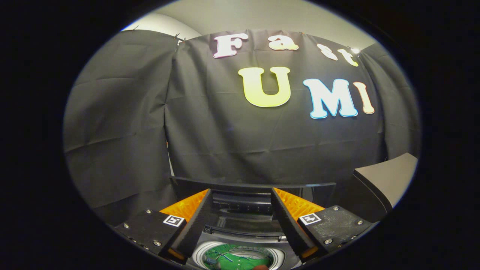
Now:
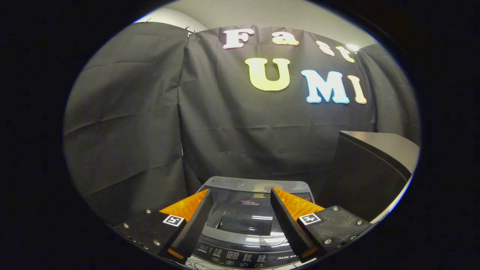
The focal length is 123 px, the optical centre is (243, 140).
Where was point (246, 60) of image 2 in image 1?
[240, 71]
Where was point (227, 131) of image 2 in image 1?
[219, 156]
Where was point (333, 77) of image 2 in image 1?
[339, 86]
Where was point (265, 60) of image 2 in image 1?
[262, 70]
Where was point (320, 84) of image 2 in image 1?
[325, 95]
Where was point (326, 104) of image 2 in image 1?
[332, 118]
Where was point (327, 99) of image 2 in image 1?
[333, 114]
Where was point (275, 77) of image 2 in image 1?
[274, 90]
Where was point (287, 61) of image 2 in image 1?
[286, 70]
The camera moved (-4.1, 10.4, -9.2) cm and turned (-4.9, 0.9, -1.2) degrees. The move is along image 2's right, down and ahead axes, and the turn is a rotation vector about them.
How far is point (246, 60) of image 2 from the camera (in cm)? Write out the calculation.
In image 1: (240, 71)
Lens distortion: too large to triangulate
Depth by eye ≈ 70.9 cm
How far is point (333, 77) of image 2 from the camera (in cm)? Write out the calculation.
In image 1: (339, 86)
Lens distortion: too large to triangulate
Depth by eye ≈ 62.8 cm
